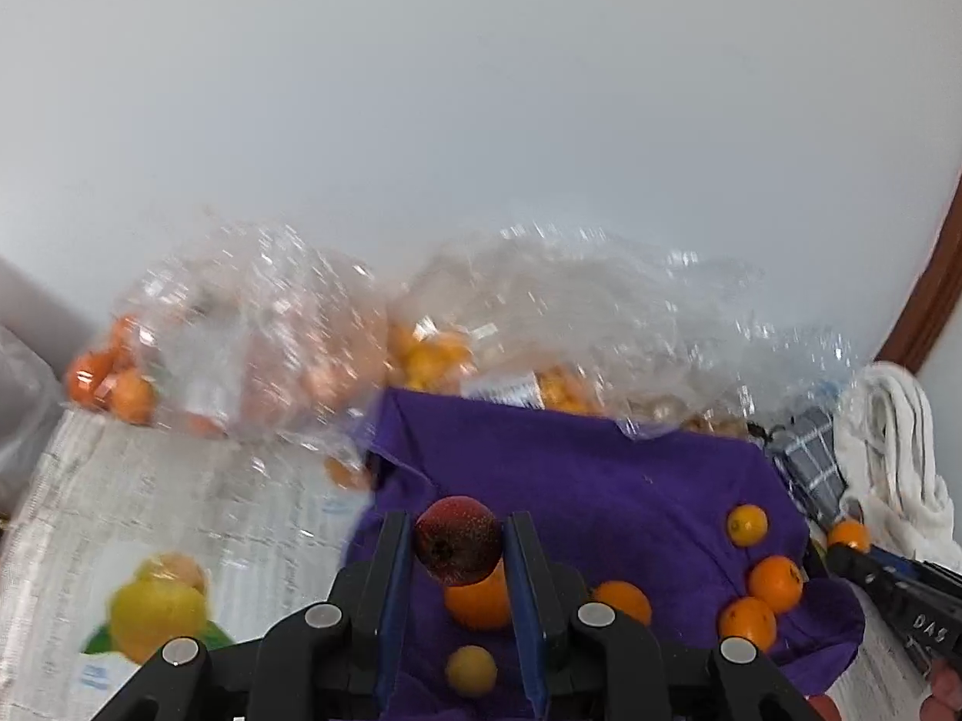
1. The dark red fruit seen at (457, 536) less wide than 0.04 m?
Yep.
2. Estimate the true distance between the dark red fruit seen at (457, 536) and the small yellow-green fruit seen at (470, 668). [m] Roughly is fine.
It's about 0.11 m.
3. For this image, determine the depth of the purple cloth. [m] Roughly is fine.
I'd say 0.31 m.
